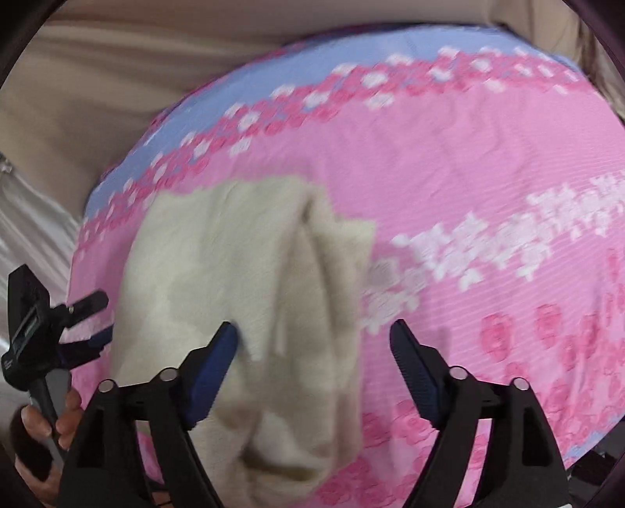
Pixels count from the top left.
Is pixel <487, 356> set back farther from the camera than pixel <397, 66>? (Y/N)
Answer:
N
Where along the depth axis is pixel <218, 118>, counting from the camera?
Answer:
about 35 cm
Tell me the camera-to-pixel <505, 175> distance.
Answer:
about 16 cm
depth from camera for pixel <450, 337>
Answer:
about 14 cm
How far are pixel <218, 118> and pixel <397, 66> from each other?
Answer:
about 31 cm
